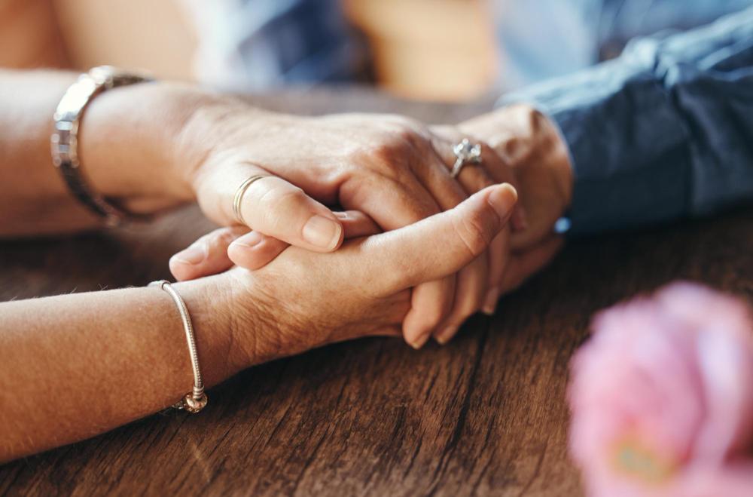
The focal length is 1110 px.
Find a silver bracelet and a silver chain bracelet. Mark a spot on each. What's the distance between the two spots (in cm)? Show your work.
Silver bracelet: at (71, 136), depth ≈ 51.8 cm
Silver chain bracelet: at (198, 390), depth ≈ 41.4 cm
Offset in the image plane ≈ 12.9 cm
Depth offset = 51.8 - 41.4 = 10.4 cm
Straight-line distance = sqrt(offset in the image plane^2 + depth offset^2) = sqrt(12.9^2 + 10.4^2) = 16.6 cm
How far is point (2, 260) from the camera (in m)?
0.528
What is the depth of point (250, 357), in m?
0.431
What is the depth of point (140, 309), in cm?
41.5
